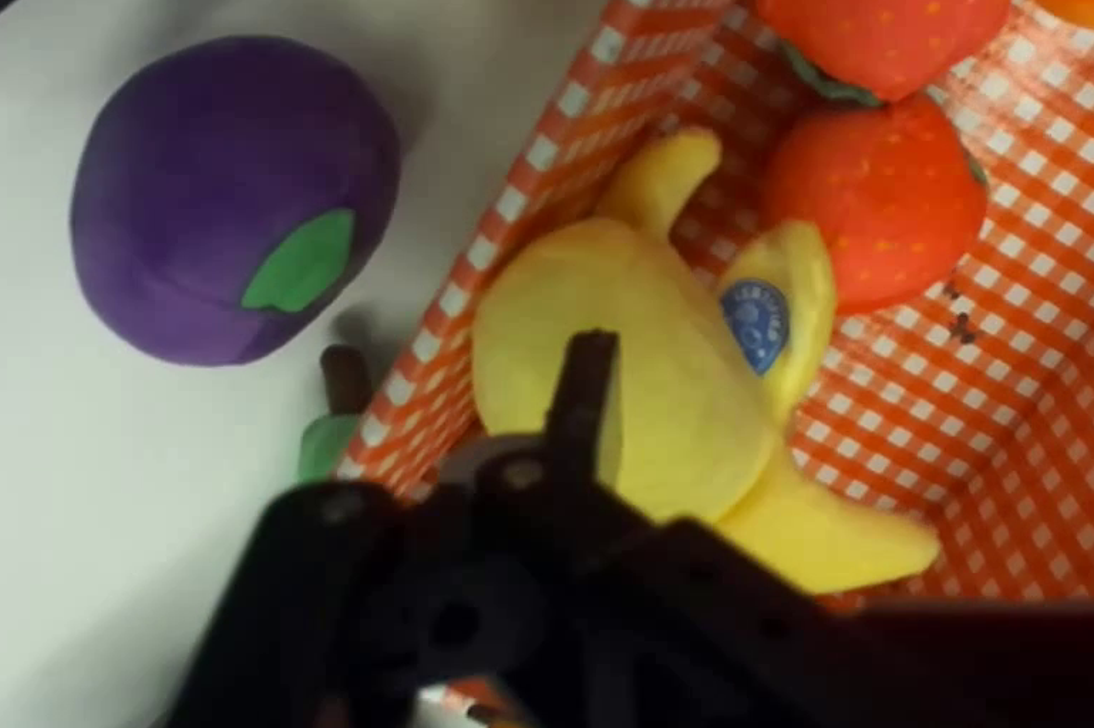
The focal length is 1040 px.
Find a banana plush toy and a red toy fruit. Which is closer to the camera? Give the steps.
Banana plush toy: pixel (712, 383), depth ~ 18.6 cm
Red toy fruit: pixel (869, 172), depth ~ 22.1 cm
Comparison: 18.6 < 22.1
Closer: banana plush toy
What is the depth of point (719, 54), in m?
0.260
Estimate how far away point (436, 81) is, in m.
0.269
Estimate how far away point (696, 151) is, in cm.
21.9
